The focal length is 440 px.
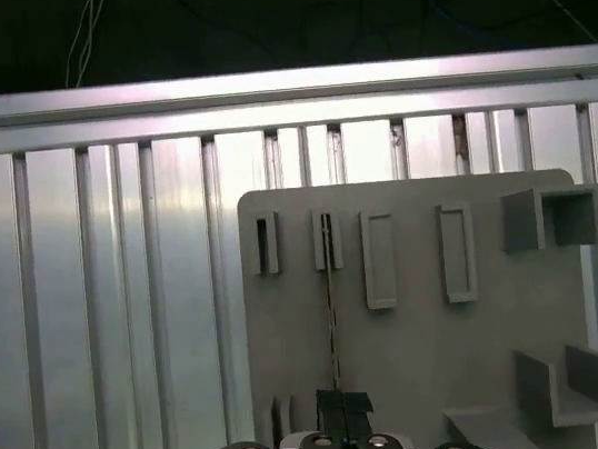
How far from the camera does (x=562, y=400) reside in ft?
0.79

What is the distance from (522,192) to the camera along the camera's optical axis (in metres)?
0.24

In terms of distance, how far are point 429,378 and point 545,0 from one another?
1.19 metres

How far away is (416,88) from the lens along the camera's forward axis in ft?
0.94

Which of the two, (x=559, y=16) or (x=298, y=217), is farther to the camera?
(x=559, y=16)

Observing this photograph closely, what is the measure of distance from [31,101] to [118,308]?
0.462 feet

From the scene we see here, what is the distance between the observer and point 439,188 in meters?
0.27

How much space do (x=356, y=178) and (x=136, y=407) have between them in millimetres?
198

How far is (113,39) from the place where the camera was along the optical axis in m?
1.11

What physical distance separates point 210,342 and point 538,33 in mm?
1183

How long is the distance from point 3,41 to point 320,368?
4.126 feet

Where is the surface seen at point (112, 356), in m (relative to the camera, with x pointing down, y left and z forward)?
(0.082, 0.116, 0.274)

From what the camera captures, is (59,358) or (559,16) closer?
(59,358)

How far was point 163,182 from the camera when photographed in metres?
0.28

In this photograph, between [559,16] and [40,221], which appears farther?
[559,16]

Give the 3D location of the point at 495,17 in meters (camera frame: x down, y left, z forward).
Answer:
(-0.519, -0.491, 1.095)

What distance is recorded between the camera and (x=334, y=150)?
11.03 inches

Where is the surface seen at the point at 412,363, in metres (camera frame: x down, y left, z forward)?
(0.085, -0.069, 0.262)

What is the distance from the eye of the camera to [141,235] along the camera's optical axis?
10.95 inches

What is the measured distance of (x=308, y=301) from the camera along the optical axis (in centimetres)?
26.6

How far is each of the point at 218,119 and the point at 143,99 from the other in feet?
0.16
